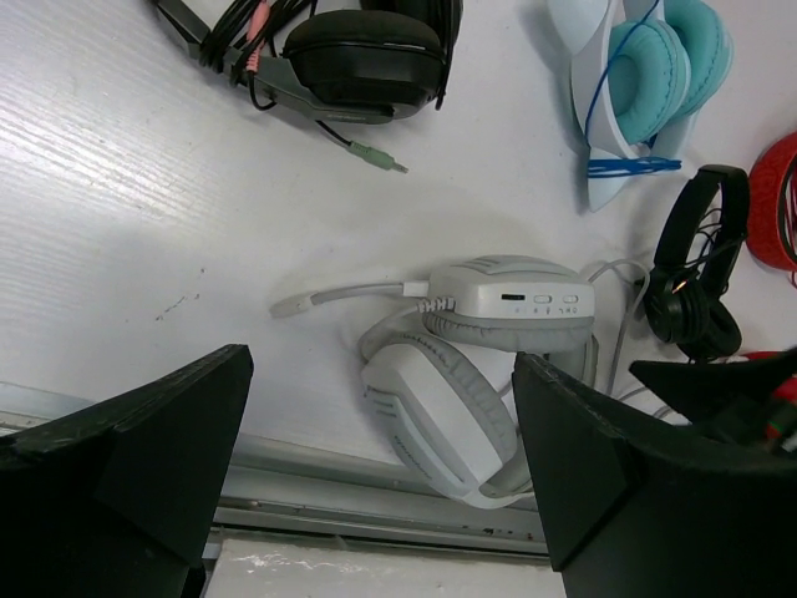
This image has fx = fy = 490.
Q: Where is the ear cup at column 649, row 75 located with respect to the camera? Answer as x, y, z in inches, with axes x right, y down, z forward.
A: (6.9, -6.3, 13.4)
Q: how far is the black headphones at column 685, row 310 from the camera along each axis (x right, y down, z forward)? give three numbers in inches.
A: (9.7, 0.2, 16.4)
